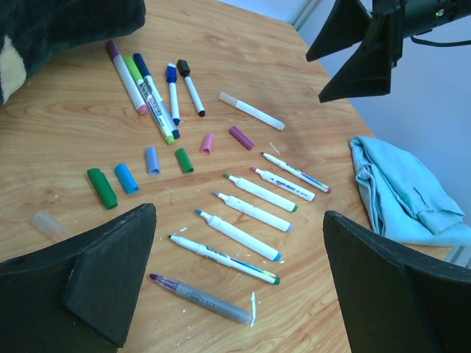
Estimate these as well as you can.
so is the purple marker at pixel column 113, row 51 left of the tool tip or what Yep
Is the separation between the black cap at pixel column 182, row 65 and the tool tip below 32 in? Yep
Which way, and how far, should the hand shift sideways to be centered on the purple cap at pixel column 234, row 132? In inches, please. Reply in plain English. 0.5 in left, more or less.
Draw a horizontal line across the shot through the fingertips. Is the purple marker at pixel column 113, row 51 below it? Nope.
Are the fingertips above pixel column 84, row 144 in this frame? Nope.
